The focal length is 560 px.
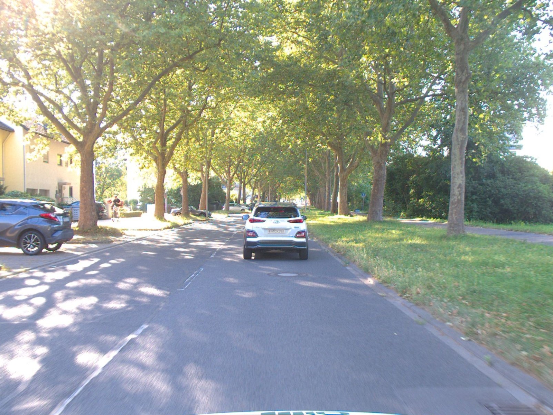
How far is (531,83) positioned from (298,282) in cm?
2095

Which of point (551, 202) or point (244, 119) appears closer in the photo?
point (551, 202)

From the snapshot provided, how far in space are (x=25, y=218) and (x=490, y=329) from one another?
13541 mm

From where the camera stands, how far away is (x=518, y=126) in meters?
33.0

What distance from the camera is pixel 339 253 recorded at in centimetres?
1702

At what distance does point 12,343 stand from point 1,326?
3.04 ft

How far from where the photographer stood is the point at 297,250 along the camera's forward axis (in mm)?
15060

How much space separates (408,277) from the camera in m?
10.1

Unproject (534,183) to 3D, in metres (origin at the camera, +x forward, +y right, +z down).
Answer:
(40.64, 18.80, -1.65)

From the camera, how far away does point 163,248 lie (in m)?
19.0

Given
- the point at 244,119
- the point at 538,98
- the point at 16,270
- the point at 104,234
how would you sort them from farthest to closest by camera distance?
the point at 244,119 > the point at 538,98 > the point at 104,234 > the point at 16,270

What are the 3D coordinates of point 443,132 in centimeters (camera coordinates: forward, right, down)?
(4310, 1292, -549)

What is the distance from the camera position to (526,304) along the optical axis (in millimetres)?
7417

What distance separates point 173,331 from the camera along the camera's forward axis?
6.75 meters

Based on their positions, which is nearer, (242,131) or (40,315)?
(40,315)

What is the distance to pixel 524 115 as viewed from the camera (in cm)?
2912

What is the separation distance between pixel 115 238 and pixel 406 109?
21.0 meters

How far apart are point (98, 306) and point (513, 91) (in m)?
26.0

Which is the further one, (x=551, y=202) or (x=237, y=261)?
(x=551, y=202)

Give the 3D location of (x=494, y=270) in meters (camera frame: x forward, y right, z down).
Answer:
(10.24, 4.00, 1.11)

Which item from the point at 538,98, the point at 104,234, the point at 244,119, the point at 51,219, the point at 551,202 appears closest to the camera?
the point at 51,219

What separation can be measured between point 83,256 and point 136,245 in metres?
4.08

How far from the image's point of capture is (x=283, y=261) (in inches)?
583
